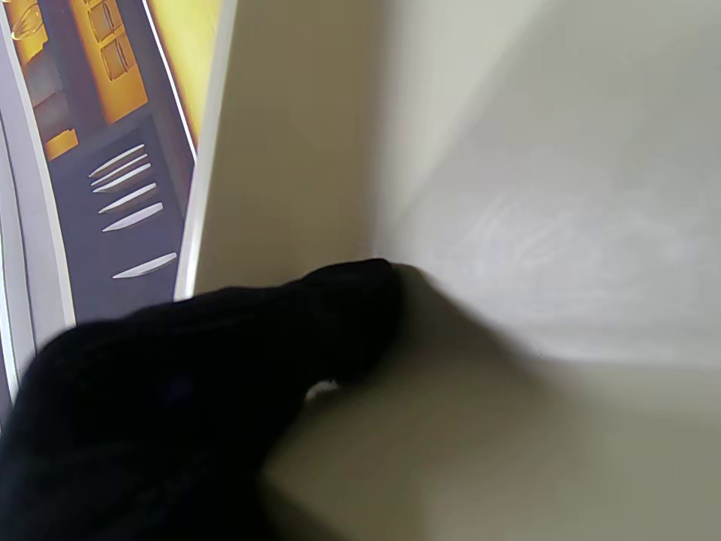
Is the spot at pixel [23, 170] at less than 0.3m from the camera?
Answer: no
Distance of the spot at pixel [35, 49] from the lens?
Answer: approximately 0.483m
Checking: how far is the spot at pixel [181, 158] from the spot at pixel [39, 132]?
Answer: approximately 0.223m
